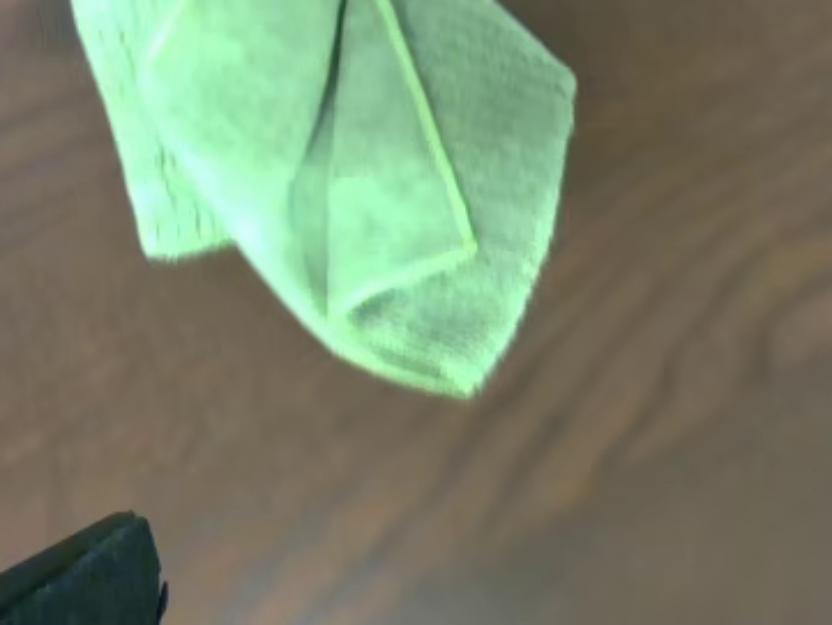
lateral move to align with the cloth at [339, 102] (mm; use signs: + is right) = -65
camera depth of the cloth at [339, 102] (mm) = 280
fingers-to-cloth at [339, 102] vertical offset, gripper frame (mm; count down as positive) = -20
